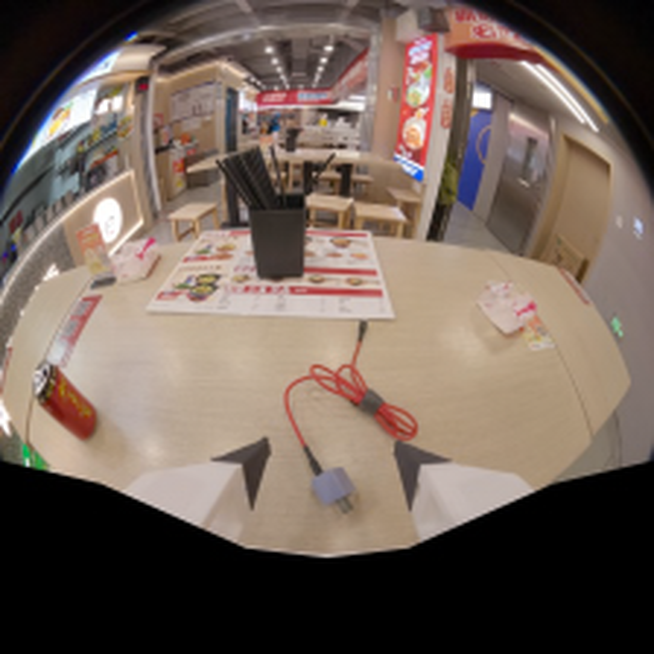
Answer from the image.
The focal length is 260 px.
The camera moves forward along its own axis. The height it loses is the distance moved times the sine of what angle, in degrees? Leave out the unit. 47
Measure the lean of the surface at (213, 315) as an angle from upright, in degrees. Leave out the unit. 90
